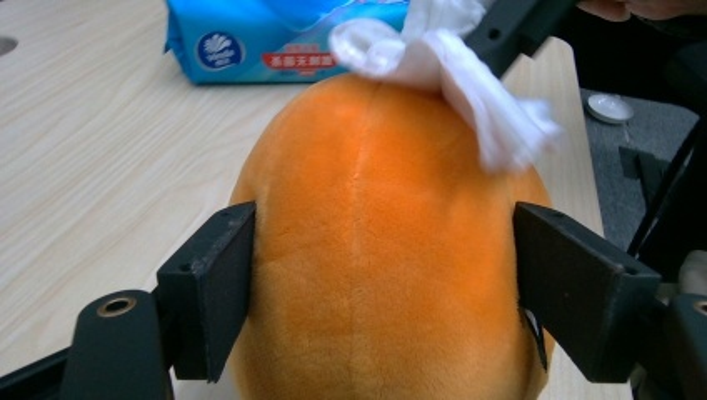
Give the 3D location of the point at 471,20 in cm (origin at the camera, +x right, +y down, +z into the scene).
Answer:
(3.0, -4.6, 9.2)

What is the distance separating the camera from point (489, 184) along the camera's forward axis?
82 millimetres

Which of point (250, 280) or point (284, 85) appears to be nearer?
point (250, 280)

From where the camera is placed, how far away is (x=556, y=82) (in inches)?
12.97

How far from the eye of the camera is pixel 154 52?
1.086ft

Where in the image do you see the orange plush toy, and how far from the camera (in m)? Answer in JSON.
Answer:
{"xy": [376, 250], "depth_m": 0.073}

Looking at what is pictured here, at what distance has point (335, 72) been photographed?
0.29m

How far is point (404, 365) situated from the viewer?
0.07 meters

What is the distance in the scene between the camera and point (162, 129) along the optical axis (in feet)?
0.85

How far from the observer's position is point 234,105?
28.1 centimetres

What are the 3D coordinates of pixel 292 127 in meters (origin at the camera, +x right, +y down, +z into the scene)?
(-0.015, -0.018, 0.087)

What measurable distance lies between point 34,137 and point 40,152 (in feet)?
0.07

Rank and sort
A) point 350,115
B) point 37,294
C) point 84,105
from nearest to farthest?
point 350,115 < point 37,294 < point 84,105

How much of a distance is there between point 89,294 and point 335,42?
0.17 meters

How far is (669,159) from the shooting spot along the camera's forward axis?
126.4 cm

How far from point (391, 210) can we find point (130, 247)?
17.6cm

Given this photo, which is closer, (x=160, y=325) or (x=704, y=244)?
(x=160, y=325)
